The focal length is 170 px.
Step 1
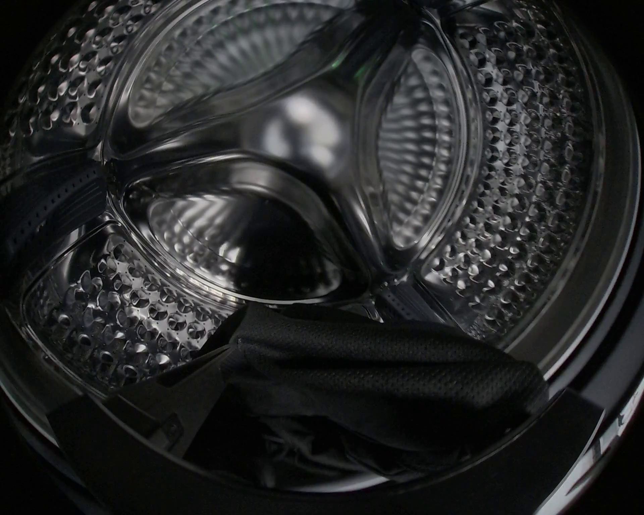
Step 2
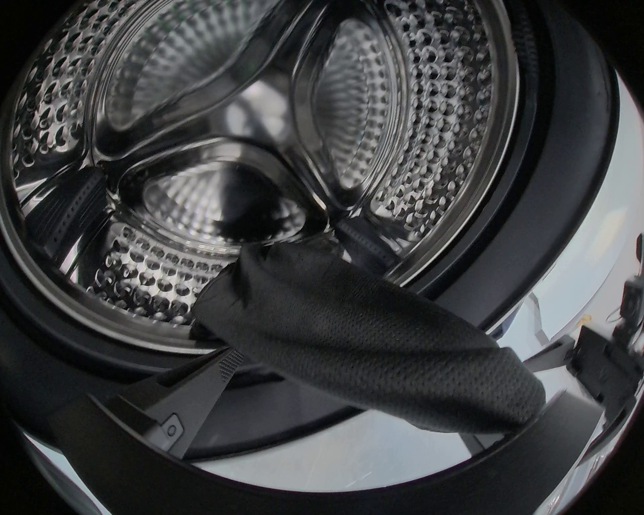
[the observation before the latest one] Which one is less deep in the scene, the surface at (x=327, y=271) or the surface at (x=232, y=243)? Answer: surface at (x=232, y=243)
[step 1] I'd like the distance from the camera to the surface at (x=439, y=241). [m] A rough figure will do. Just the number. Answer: 0.26
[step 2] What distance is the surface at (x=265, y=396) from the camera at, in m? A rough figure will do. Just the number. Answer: 0.10
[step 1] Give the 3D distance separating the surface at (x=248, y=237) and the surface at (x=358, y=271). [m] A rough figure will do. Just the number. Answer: 0.16
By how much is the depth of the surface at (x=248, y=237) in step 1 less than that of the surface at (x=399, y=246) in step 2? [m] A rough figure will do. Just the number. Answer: 0.08
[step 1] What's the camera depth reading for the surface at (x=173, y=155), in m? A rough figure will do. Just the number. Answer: 0.13
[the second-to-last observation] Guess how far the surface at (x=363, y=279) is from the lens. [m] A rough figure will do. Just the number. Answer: 0.26
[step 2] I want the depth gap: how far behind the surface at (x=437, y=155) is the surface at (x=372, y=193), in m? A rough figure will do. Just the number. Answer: 0.12
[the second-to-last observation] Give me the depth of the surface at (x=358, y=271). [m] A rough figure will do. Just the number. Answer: 0.25
